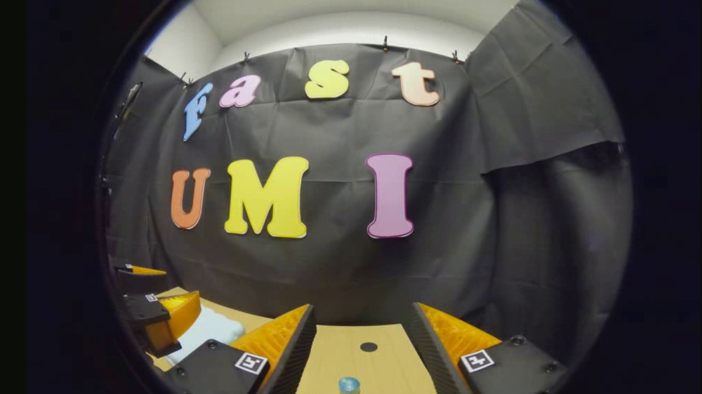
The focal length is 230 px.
<question>What's the camera's distance to the surface at (386, 76), in inches? Digits only.</question>
<answer>34.1</answer>
<question>delta depth the surface at (217, 102) vs the surface at (422, 139), in inches? Digits only.</question>
<answer>6.9</answer>
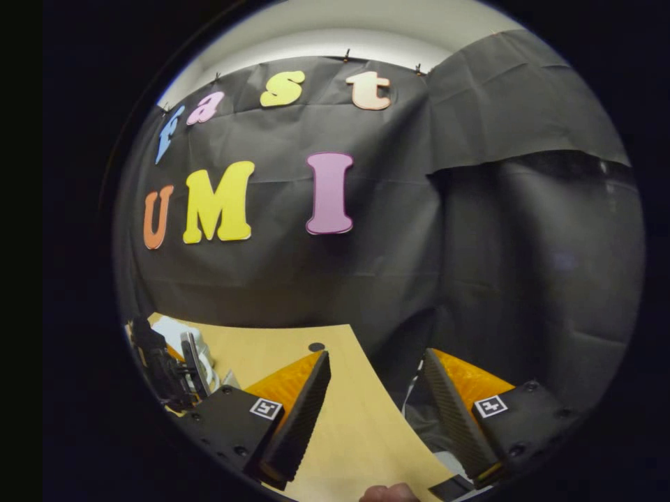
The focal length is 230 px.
<question>What's the camera's distance to the surface at (393, 222), in inches? Digits only.</question>
<answer>29.7</answer>
<question>delta depth the surface at (393, 188) vs the surface at (338, 368), in inches? Digits only.</question>
<answer>10.5</answer>
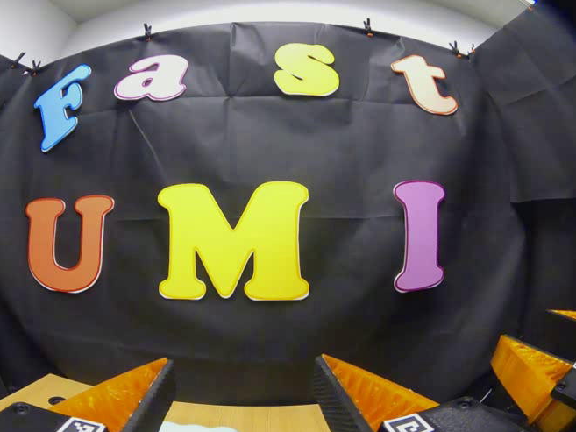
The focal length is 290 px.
<question>What's the camera's distance to the surface at (96, 418), in inches? Digits only.</question>
<answer>1.9</answer>
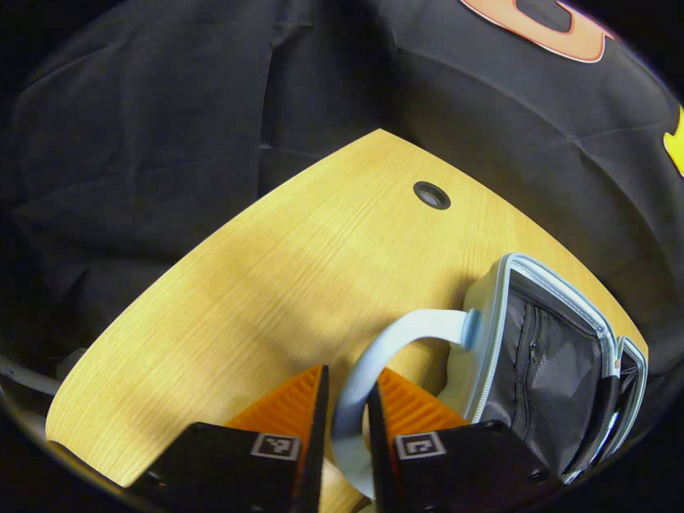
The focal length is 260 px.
<question>What's the camera's distance to the surface at (324, 290), in inches? Digits only.</question>
<answer>7.1</answer>
